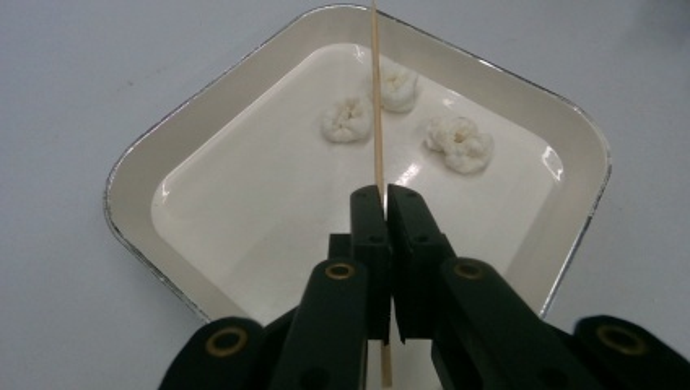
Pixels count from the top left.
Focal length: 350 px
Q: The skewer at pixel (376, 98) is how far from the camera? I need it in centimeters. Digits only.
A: 15.7
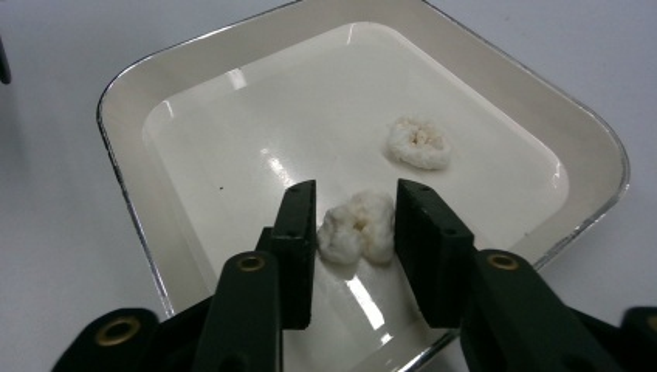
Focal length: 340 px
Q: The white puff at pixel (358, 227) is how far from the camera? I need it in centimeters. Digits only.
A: 9.5
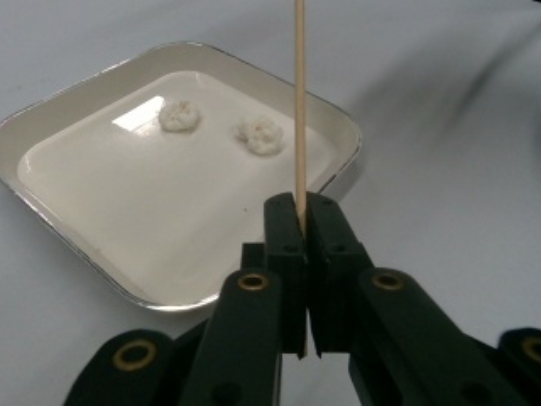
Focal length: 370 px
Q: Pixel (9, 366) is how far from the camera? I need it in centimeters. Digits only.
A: 12.5
